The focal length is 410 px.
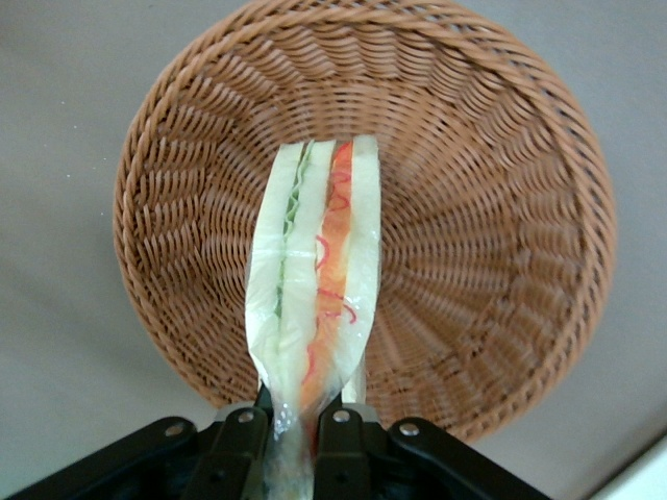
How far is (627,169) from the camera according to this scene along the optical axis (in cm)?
24.7

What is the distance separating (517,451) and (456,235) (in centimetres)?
20.1

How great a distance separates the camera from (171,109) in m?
0.23

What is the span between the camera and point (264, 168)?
0.875 feet

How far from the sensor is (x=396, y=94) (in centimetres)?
23.9

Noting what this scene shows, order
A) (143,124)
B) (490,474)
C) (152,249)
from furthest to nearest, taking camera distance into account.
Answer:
(152,249)
(143,124)
(490,474)

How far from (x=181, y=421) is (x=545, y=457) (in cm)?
32.7

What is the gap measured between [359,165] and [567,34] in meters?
0.16

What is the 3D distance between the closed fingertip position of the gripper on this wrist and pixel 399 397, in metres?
0.16

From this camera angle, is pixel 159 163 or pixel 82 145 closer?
pixel 159 163

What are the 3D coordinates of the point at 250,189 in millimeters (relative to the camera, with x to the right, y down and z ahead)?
(-58, -45, 273)

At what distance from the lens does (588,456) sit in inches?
12.71

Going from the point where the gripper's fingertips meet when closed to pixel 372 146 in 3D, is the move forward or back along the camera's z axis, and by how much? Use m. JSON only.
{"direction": "forward", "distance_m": 0.022}

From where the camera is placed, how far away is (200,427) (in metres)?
0.38

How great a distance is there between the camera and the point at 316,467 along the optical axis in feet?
0.29

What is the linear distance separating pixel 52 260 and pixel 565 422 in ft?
1.43

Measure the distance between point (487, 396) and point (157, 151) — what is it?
258 millimetres

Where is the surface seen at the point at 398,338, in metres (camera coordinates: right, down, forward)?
(0.045, 0.060, 0.295)

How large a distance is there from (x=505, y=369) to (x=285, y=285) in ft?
0.59

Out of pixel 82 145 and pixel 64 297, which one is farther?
pixel 64 297

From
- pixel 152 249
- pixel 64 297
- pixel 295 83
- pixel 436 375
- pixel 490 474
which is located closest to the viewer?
pixel 490 474

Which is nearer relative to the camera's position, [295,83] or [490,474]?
[490,474]

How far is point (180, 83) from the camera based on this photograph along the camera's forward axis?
0.21m

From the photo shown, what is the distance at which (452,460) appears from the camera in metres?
0.10

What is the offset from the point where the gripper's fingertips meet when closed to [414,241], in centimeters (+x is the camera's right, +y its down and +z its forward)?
(6.4, -6.2, 10.5)

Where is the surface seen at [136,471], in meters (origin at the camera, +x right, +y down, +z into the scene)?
(-0.047, 0.051, 0.095)

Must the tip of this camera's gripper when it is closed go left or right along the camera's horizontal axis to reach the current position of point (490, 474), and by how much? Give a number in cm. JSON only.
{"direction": "right", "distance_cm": 4.7}
